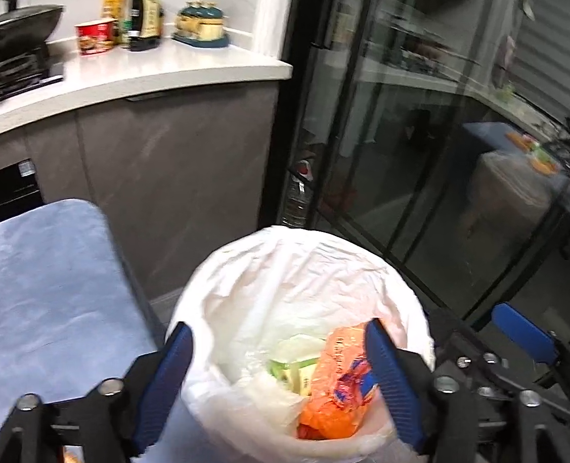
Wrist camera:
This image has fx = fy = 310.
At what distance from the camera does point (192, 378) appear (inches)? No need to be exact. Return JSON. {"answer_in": 8}
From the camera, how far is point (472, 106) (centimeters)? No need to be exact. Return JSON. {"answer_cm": 45}
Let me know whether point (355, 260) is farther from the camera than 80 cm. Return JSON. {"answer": false}
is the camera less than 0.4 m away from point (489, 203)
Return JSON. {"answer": false}
